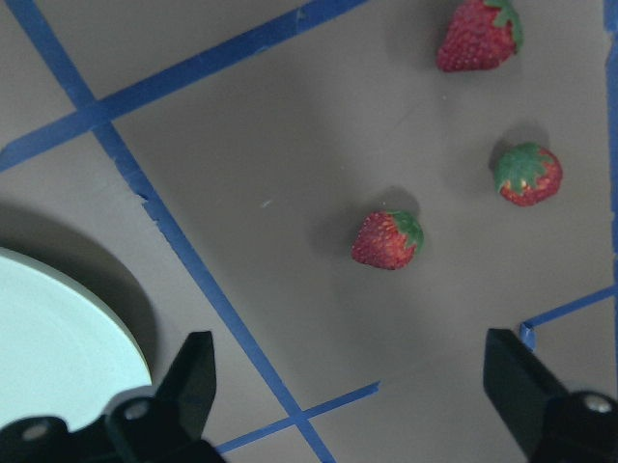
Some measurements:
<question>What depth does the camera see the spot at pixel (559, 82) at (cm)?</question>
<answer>The camera is 22.3 cm from the spot at pixel (559, 82).</answer>
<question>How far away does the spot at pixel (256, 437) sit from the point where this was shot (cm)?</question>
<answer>About 31.9 cm.</answer>
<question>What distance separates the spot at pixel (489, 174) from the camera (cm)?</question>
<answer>Looks like 24.2 cm.</answer>
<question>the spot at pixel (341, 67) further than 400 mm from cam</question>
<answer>no</answer>
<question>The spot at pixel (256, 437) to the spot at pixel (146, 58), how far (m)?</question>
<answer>About 0.256 m.</answer>
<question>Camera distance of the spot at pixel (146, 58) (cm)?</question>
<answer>18.9 cm, roughly.</answer>
